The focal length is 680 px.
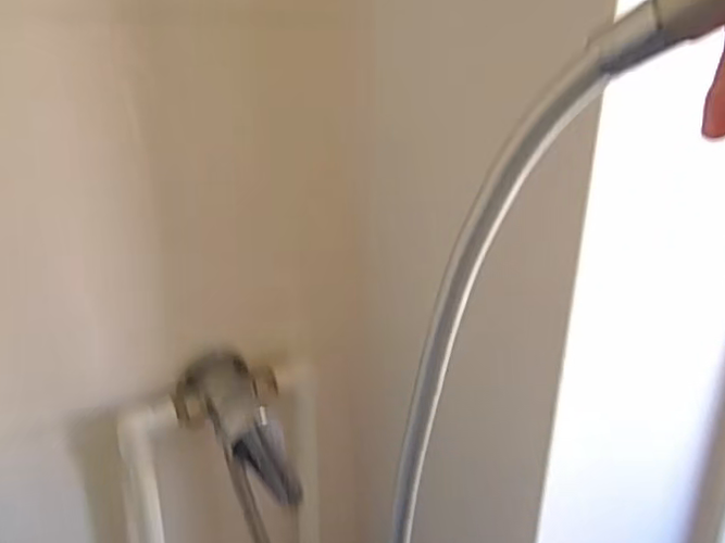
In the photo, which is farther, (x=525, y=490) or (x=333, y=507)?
(x=333, y=507)

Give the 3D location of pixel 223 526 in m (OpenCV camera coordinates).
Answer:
(-0.133, 0.244, 0.649)

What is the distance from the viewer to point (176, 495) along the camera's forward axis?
24.41 inches

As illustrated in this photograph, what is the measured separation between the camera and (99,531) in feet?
1.90

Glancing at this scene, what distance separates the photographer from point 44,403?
1.653 feet

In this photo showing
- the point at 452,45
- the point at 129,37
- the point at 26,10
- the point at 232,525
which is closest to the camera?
the point at 26,10

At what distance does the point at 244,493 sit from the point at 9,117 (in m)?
0.36

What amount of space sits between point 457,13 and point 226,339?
1.112 ft

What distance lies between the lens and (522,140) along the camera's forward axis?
0.896 ft

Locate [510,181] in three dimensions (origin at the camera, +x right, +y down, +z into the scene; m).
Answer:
(0.063, -0.038, 0.286)

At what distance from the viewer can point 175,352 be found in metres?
0.56

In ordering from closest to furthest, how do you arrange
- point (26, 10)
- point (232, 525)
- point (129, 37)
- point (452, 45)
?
point (26, 10) → point (129, 37) → point (452, 45) → point (232, 525)

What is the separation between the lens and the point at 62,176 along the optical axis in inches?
18.95

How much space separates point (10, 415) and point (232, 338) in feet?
0.59

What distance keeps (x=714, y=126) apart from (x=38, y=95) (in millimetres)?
420

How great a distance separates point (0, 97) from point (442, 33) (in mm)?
338

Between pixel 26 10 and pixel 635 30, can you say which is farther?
pixel 26 10

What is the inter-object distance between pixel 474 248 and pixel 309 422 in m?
0.36

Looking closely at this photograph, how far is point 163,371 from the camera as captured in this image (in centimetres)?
54.9

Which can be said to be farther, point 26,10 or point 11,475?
point 11,475

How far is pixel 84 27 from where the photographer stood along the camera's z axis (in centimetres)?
47.2

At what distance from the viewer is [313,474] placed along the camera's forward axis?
64.4 centimetres

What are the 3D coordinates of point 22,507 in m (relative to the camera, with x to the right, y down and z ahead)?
(-0.304, 0.211, 0.609)
